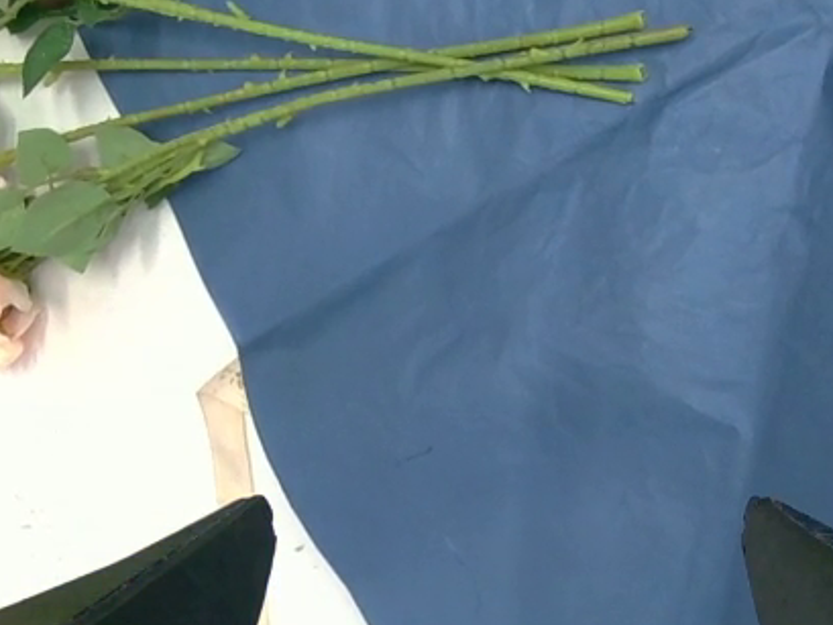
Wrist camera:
how much further does the gripper need to advance to be level with the beige strip
I need it in mm. A rough figure will do. Tell me briefly.
Answer: Still 204 mm.
Which side of the fingers is the beige strip on, and how far over (mm)? A rough figure will do. Tell me briefly.
Answer: Looks like 160 mm to the left.
